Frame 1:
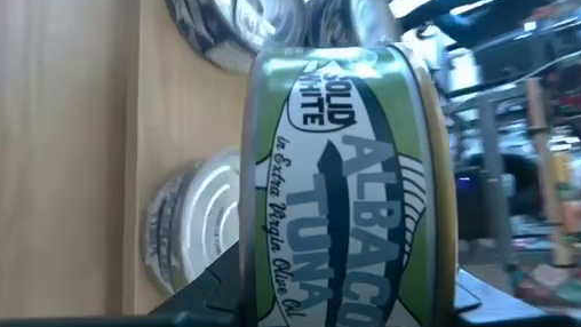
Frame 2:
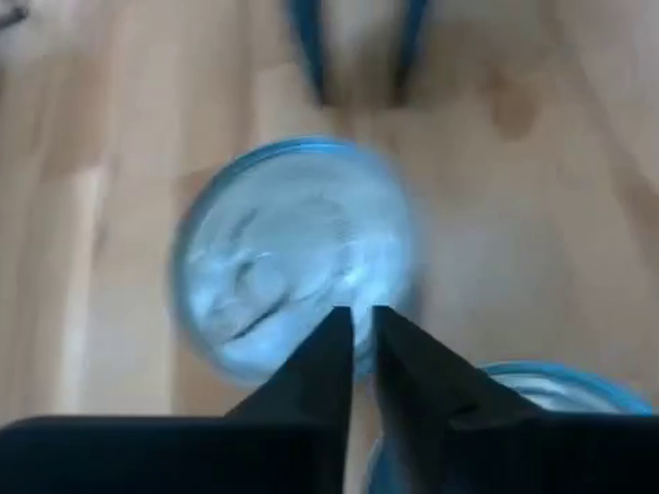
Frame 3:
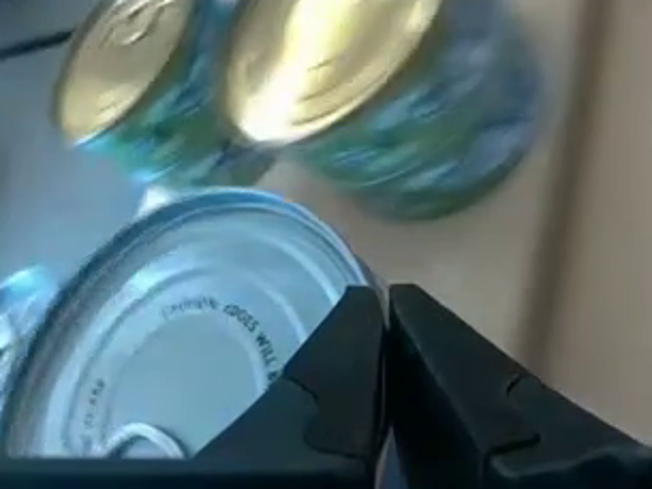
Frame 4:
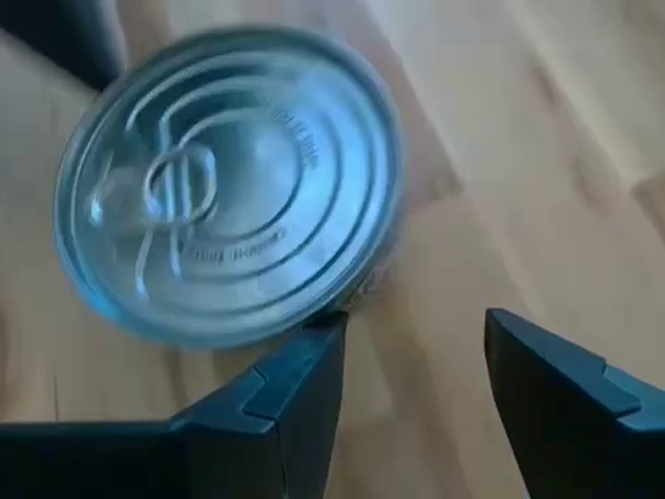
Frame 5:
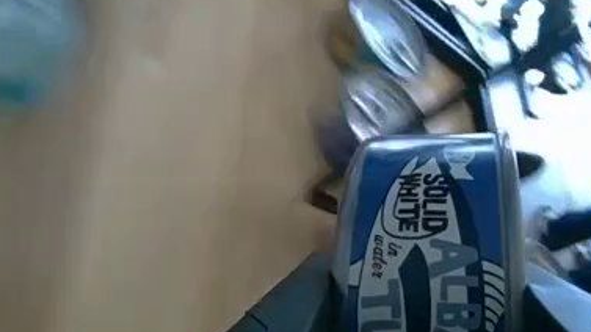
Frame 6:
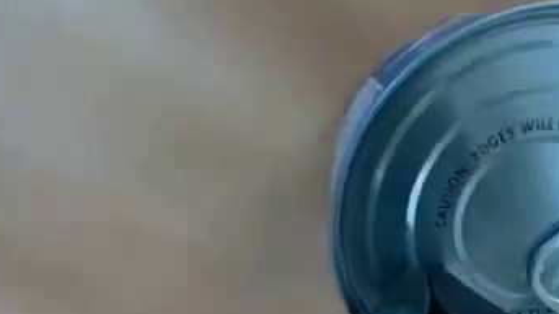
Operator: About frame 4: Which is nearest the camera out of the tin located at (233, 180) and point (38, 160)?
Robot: The tin located at (233, 180).
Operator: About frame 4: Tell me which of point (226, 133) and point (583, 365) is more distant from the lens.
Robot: Point (226, 133).
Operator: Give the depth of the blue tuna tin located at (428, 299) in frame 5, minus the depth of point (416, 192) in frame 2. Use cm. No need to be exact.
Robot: -10 cm.
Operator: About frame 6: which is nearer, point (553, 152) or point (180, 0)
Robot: Point (553, 152).
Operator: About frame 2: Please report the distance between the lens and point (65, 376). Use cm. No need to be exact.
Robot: 19 cm.
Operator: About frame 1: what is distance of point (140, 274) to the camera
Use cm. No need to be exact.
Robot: 16 cm.
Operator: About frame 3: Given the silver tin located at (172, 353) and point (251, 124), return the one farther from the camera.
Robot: Point (251, 124).
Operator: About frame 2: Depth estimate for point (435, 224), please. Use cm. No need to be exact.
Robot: 17 cm.
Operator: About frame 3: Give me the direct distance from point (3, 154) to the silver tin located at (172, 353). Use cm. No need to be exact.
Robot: 297 cm.
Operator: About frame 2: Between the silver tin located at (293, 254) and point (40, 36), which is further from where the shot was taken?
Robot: Point (40, 36).
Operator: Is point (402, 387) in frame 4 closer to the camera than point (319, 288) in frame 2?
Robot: Yes.
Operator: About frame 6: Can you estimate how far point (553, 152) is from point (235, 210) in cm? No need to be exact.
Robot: 7 cm.
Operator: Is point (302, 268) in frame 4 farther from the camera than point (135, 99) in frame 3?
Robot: No.
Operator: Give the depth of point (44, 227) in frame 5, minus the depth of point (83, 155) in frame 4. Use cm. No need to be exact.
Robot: 10 cm.
